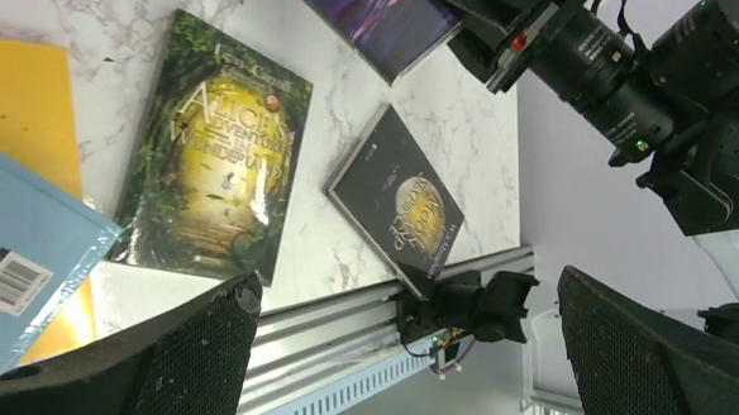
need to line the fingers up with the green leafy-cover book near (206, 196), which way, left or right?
Hmm, left.
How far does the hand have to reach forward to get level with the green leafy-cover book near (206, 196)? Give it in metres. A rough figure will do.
Still 0.21 meters.
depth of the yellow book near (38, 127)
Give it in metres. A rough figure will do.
About 0.34 meters from the camera.
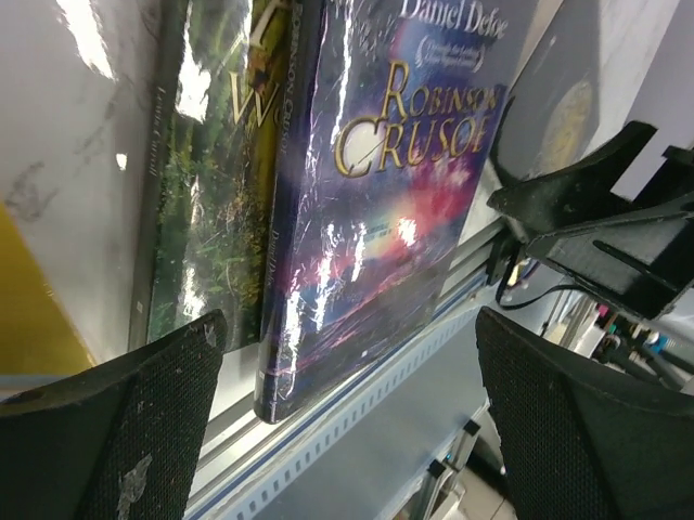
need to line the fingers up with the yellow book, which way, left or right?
Hmm, left.
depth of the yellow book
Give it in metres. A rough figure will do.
About 0.13 meters from the camera.
